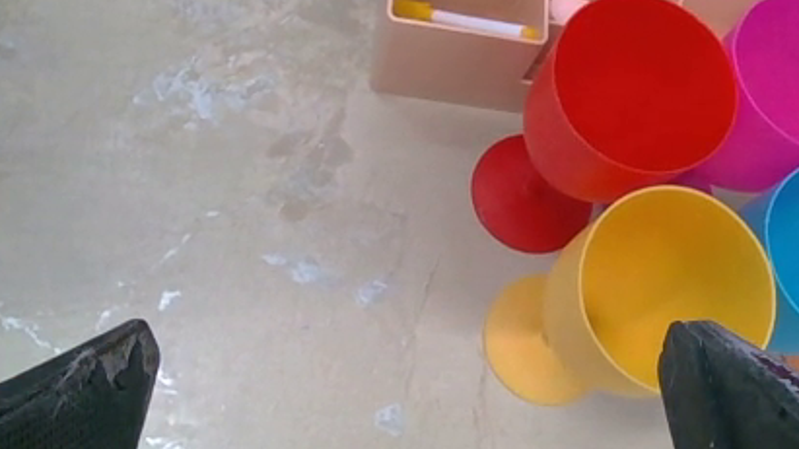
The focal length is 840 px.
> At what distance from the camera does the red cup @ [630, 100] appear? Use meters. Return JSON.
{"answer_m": 0.399}
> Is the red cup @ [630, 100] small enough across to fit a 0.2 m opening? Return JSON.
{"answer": true}
